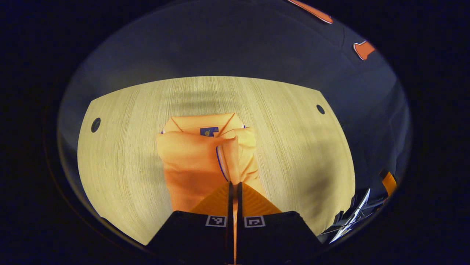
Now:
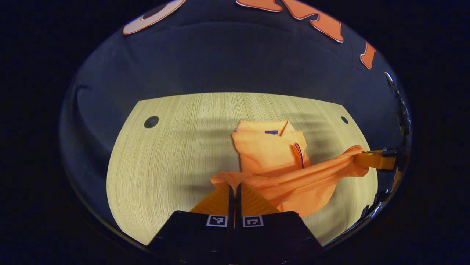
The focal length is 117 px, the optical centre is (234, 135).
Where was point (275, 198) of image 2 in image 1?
hidden
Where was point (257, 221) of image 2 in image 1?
on the gripper
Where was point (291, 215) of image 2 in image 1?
on the gripper
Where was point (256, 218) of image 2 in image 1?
on the gripper
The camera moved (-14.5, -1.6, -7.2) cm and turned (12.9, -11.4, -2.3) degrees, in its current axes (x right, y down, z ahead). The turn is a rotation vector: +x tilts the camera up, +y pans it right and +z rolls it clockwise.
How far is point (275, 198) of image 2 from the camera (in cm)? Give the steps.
Match in image 1: hidden, so can't triangulate
Estimated depth ≈ 17.2 cm
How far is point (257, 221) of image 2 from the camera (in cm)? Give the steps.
Match in image 1: it moves with the camera, so can't triangulate
Estimated depth ≈ 6.1 cm
